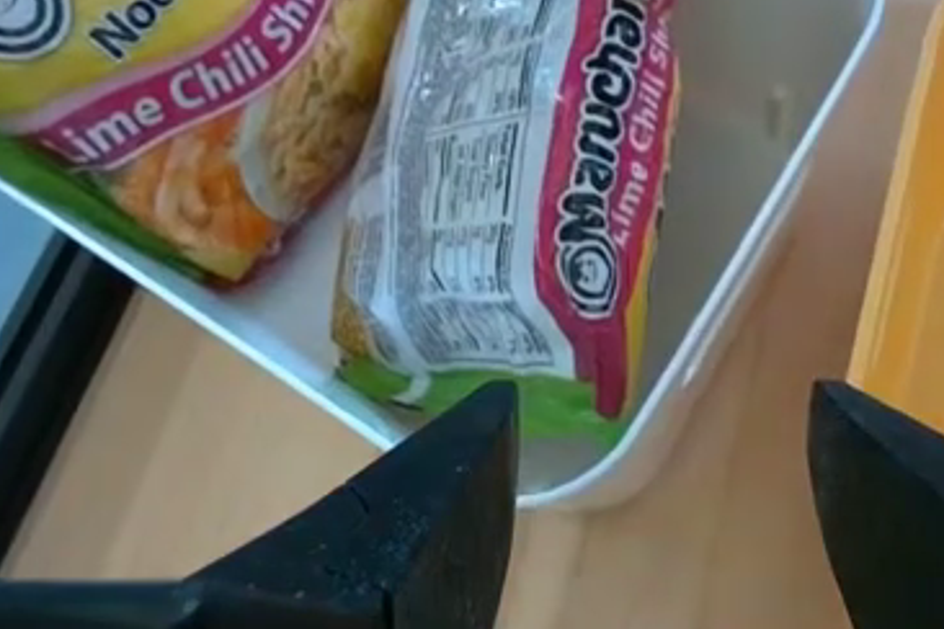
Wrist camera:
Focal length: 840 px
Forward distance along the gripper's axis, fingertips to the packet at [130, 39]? approximately 0.098 m
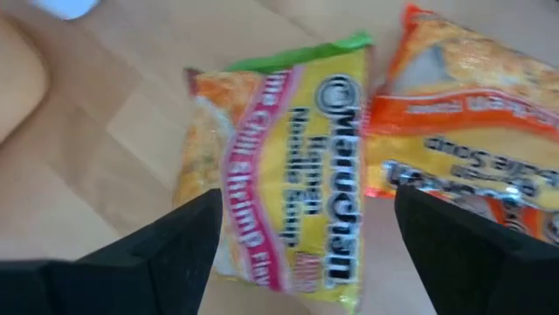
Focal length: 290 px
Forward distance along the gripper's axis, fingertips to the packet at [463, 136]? approximately 0.036 m
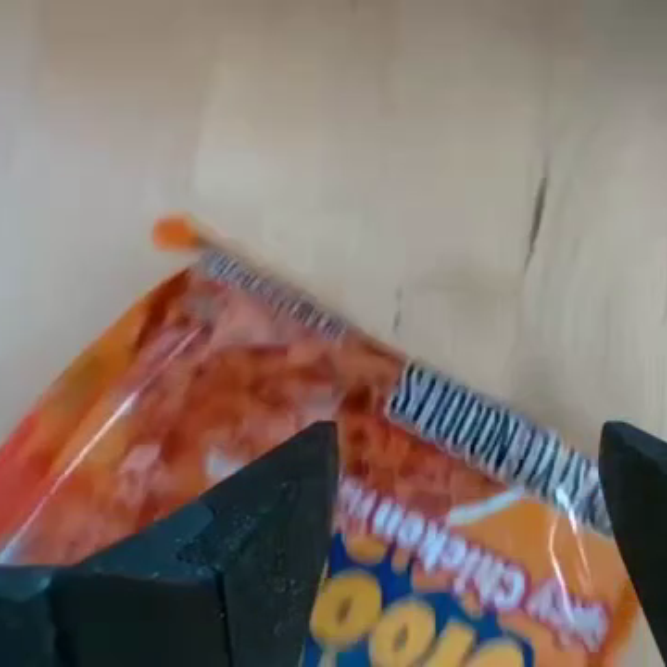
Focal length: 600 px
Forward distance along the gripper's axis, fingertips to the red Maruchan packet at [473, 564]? approximately 0.008 m
